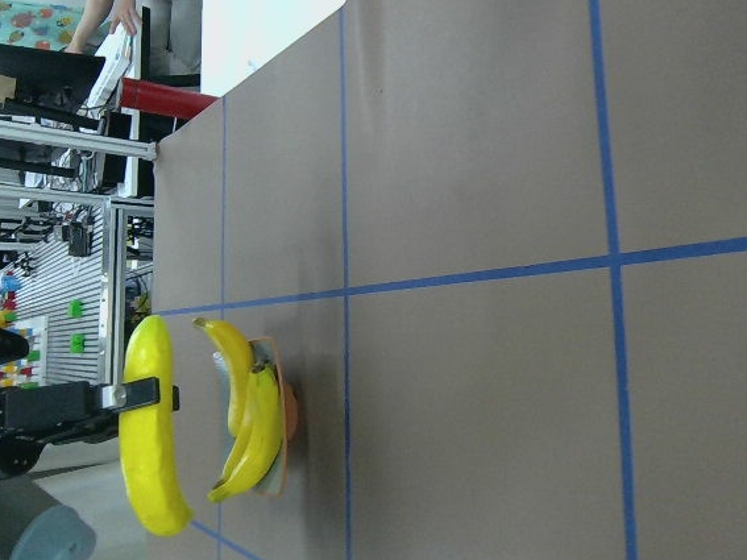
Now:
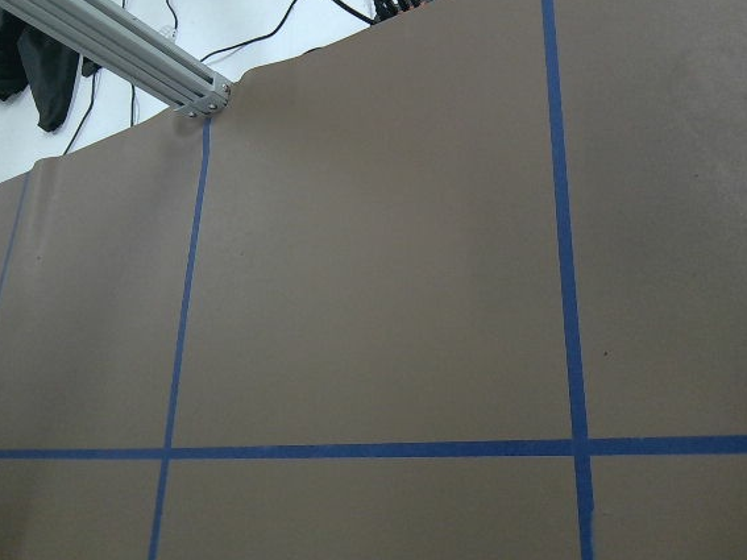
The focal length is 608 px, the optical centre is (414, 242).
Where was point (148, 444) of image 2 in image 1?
[584, 251]
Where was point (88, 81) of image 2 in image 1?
out of view
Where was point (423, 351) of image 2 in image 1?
out of view
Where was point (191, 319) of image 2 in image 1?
[613, 108]
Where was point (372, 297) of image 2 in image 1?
out of view
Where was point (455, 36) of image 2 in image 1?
out of view
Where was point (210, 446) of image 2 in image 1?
[681, 242]
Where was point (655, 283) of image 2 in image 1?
out of view
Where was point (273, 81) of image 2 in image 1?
out of view
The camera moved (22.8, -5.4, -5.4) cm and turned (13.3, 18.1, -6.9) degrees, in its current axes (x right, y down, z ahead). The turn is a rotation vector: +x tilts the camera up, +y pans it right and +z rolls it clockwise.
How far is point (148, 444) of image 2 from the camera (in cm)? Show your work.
Match in image 1: (584, 251)
Lens distortion: small
Corrected for the turn = (584, 251) rotated by (-13.3, -18.1, 6.9) degrees = (379, 402)
Disparity in x = 379 − 148 = 231 px
Pixels from centre = 379 − 414 = -35 px
Depth = (focal length × move right − pixels from centre × move ahead) ÷ disparity = (608 × 22.8 − (-35) × (-5.4)) ÷ 231 = (13862.4 − 189) ÷ 231 = 13673.4 ÷ 231 = 59.2 cm
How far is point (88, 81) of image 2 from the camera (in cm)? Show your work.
Match in image 1: out of view, so can't triangulate
Depth by eye ≈ 112.4 cm
